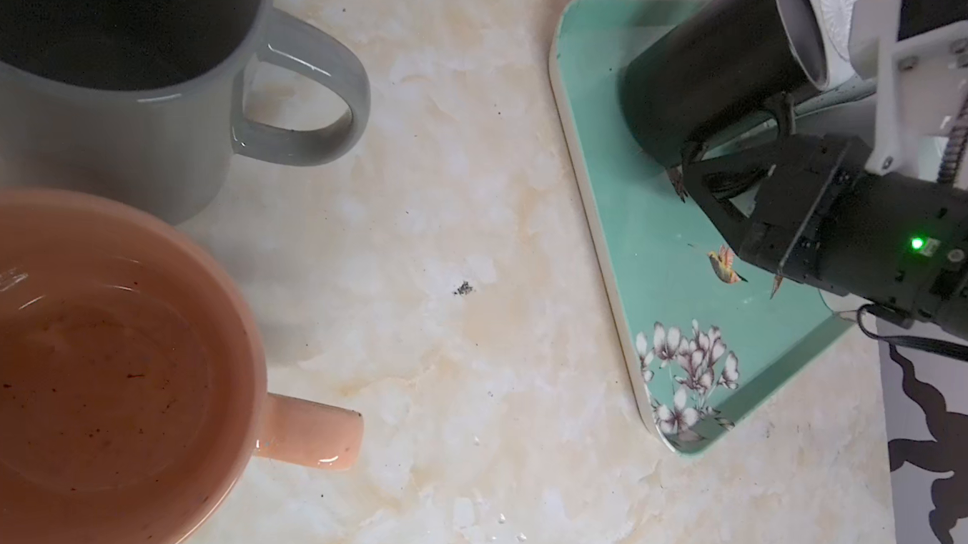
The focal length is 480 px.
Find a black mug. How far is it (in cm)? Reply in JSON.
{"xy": [729, 71], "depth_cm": 29.5}
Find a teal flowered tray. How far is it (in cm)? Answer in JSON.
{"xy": [715, 342], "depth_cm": 39.1}
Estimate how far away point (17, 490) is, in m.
0.161
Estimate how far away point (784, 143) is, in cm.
25.6
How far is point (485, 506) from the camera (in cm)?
27.4
